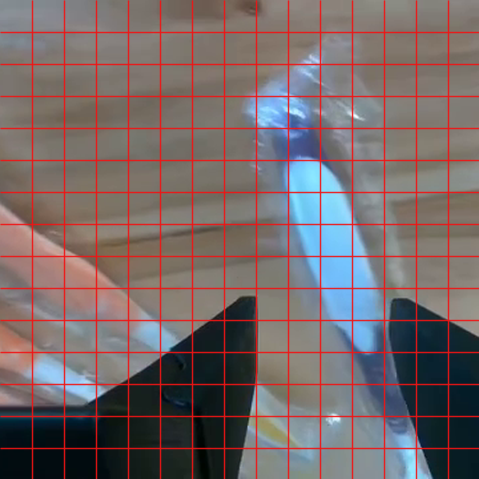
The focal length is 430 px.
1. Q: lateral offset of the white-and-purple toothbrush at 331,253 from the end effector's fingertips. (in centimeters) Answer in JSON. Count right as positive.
{"right_cm": 0.3}
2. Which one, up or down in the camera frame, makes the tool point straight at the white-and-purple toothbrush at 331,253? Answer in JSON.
{"answer": "up"}
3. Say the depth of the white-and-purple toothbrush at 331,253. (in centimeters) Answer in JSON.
{"answer_cm": 11.0}
